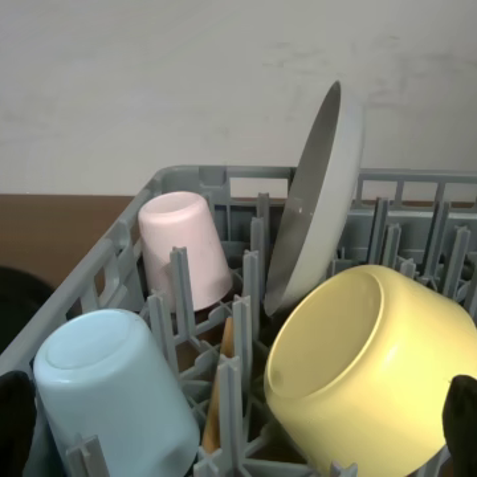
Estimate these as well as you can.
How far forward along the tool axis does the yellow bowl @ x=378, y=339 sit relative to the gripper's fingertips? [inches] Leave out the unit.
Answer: 3.1
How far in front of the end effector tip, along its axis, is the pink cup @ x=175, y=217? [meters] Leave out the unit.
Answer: 0.239
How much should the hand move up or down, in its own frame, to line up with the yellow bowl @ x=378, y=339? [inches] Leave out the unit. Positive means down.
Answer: 1.8
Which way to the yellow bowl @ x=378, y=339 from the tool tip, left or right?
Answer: right
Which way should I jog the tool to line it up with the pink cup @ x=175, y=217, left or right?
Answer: left
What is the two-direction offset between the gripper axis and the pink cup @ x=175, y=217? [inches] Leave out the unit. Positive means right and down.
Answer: (-2.0, 2.1)
